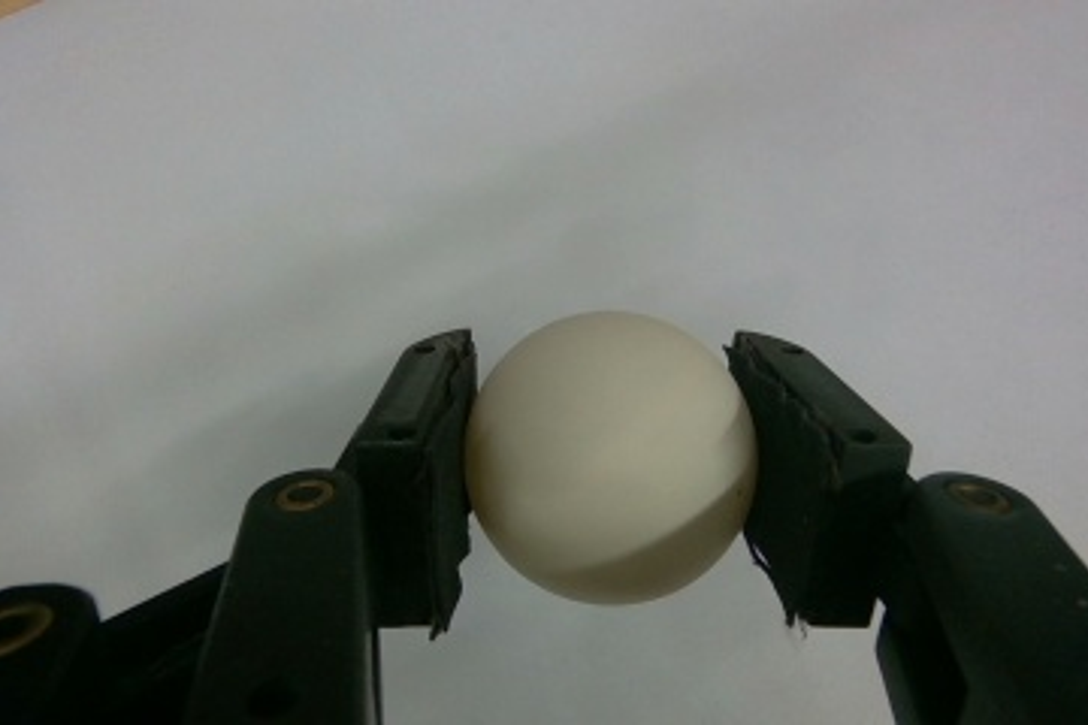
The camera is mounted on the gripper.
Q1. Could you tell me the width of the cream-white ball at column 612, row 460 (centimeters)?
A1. 3.9 cm.

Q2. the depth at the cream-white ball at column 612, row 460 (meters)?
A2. 0.082 m.

